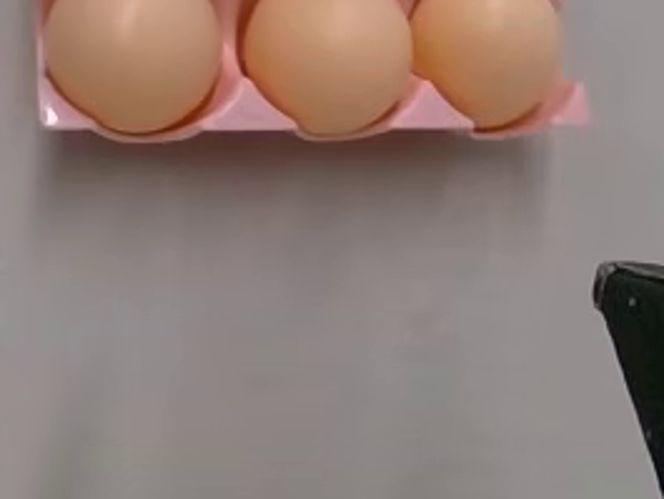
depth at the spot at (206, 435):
9 inches
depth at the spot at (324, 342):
9 inches
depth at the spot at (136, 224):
9 inches
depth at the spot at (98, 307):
9 inches
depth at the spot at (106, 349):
9 inches
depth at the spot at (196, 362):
9 inches
